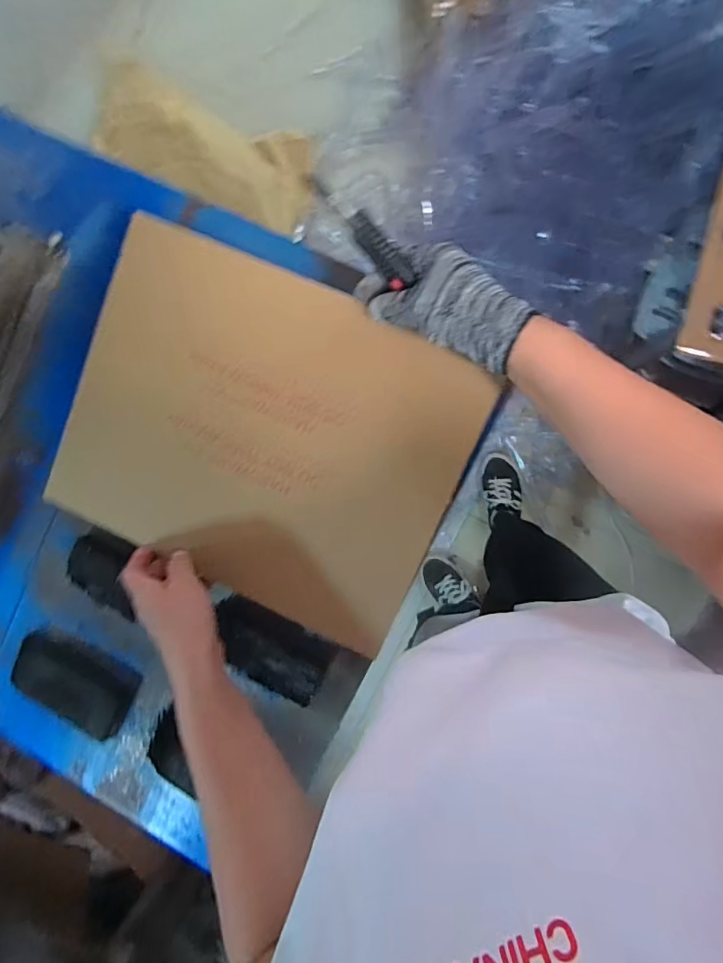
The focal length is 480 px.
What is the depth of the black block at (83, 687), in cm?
57.7
